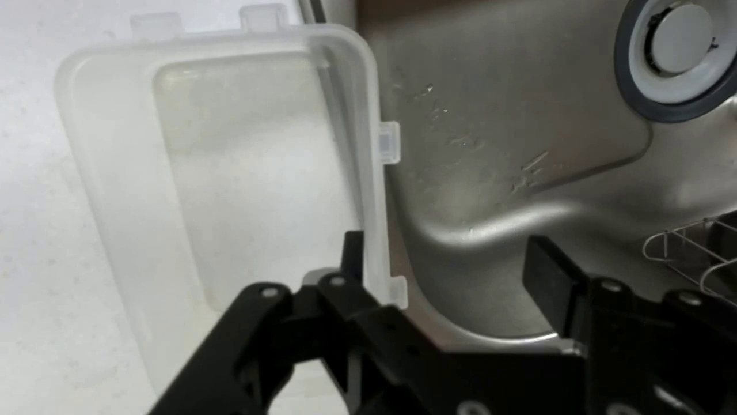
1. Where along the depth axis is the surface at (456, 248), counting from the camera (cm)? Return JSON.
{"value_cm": 48.8}
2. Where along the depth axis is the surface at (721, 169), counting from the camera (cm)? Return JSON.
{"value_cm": 53.6}
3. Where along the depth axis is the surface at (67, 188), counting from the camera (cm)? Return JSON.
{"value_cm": 25.0}
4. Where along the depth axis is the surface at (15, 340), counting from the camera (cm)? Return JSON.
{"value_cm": 27.3}
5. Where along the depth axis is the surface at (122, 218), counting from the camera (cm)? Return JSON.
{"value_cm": 25.0}
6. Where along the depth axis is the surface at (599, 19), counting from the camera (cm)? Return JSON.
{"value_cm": 44.6}
